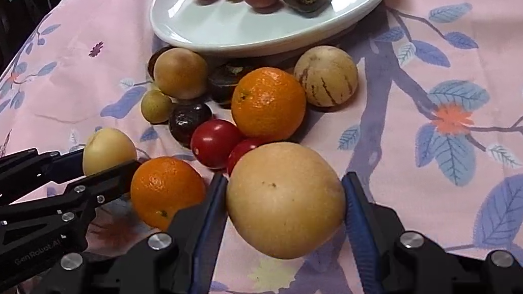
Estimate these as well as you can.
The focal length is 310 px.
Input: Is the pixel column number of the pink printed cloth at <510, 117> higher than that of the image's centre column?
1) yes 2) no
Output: 1
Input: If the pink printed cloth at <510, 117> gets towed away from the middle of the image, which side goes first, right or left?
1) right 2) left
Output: 1
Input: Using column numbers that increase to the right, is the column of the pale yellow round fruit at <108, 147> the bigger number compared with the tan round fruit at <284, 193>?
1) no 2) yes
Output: 1
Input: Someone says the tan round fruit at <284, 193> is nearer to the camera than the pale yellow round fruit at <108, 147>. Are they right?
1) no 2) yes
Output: 2
